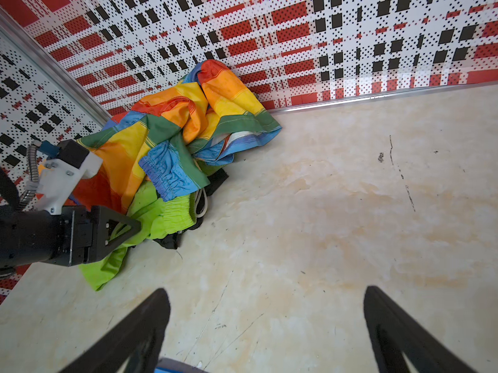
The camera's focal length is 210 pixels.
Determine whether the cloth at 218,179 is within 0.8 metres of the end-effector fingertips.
Yes
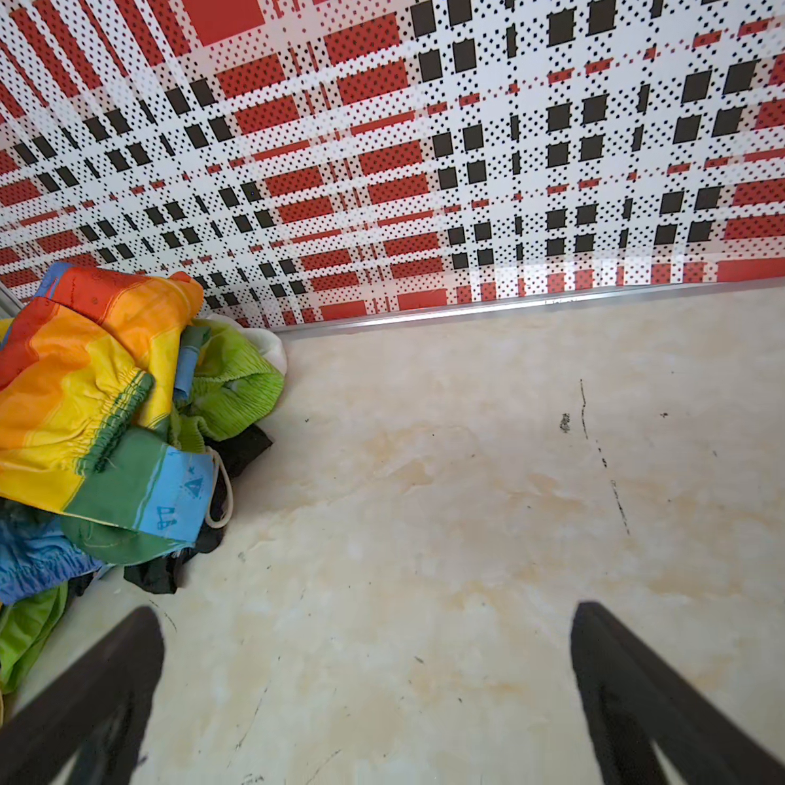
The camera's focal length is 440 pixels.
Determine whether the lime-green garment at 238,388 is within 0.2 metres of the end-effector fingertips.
No
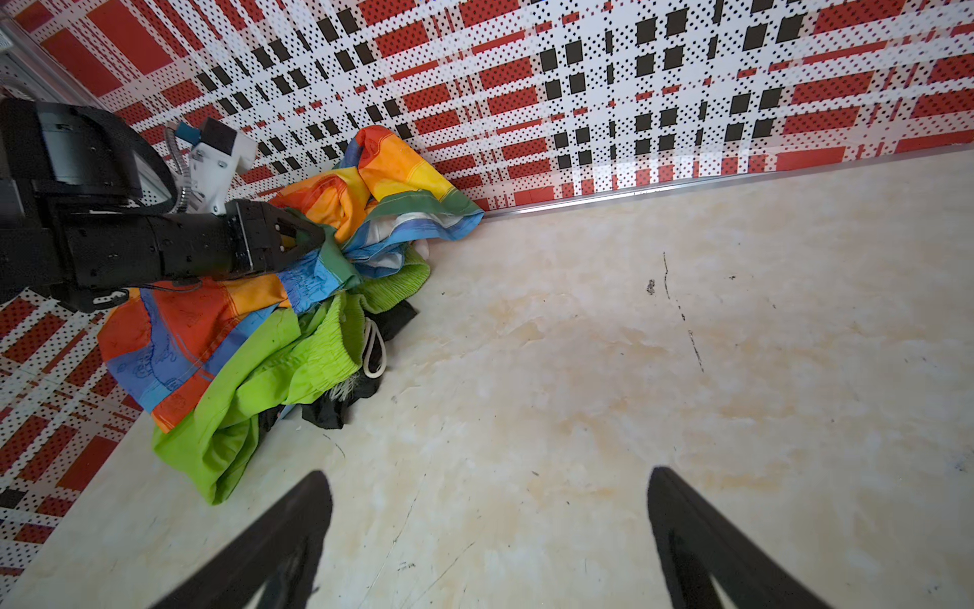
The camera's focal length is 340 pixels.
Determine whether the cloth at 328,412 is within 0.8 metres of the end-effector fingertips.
Yes
